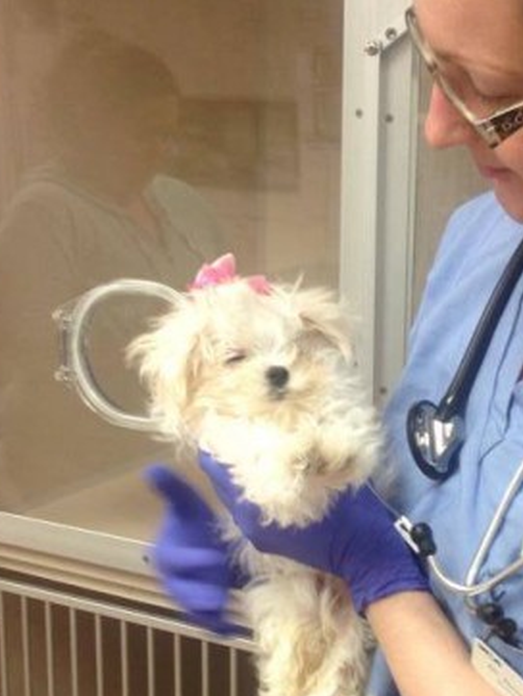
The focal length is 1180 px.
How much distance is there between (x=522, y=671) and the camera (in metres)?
0.73

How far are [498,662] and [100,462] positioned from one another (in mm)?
940

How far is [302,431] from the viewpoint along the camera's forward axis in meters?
0.80

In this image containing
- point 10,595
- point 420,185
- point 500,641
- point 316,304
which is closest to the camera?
point 500,641

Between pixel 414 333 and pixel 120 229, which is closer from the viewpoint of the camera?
pixel 414 333

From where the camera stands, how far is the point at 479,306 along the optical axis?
90cm

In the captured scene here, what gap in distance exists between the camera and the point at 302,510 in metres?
0.80

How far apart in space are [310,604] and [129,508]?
62 centimetres

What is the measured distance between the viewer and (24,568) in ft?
4.71

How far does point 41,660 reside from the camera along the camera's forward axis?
1543 millimetres

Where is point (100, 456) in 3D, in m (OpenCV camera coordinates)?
(-0.22, 0.15, 1.60)

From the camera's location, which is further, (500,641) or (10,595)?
(10,595)

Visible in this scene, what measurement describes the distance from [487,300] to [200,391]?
226mm

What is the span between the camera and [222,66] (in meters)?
1.58

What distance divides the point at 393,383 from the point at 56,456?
0.58m

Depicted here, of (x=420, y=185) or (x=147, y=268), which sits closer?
(x=420, y=185)

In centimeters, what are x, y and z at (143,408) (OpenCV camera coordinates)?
(-15, 8, 154)

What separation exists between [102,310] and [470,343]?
78 cm

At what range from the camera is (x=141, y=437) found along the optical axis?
1602 millimetres

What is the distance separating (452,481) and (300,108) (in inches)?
31.3

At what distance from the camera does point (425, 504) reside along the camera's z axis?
0.86m

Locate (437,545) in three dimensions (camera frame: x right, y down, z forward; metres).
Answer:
(0.13, 0.14, 0.83)

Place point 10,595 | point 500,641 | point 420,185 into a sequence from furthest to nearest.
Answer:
1. point 10,595
2. point 420,185
3. point 500,641
